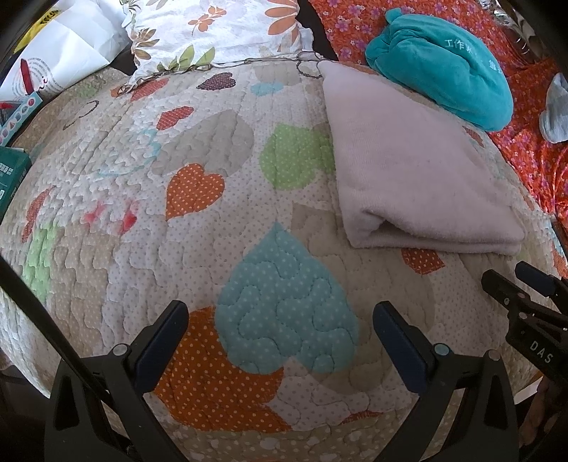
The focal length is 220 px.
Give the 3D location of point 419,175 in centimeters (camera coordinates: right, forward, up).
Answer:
(9.9, 12.9, 4.5)

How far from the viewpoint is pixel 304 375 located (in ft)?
0.340

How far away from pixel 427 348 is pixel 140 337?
0.112 m

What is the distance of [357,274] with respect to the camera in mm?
131

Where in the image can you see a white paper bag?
(53,60)

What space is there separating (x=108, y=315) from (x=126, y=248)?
5.4 cm

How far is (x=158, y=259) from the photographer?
135 mm

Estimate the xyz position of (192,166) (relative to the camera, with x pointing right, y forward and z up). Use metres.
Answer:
(-0.084, 0.185, 0.067)

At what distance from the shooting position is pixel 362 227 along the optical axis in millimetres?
126

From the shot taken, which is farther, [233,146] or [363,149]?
[233,146]

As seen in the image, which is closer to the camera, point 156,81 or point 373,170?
point 373,170

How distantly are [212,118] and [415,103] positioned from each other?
9.79 inches

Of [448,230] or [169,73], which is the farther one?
[169,73]

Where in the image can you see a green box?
[11, 171]

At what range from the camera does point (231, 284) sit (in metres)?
0.128

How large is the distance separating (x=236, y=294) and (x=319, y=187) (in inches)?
4.06

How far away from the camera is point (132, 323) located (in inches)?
4.36

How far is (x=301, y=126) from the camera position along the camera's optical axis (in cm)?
21.4

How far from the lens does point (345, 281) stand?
129mm
